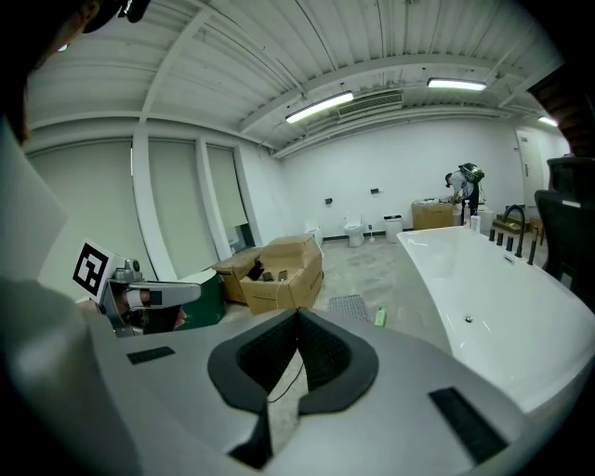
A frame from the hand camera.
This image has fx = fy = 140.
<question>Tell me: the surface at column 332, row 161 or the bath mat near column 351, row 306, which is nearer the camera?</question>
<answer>bath mat near column 351, row 306</answer>
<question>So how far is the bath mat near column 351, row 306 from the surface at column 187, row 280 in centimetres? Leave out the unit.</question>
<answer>182</answer>
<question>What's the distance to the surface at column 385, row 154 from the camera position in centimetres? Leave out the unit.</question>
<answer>251</answer>
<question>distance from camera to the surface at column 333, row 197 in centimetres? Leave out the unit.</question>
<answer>331</answer>
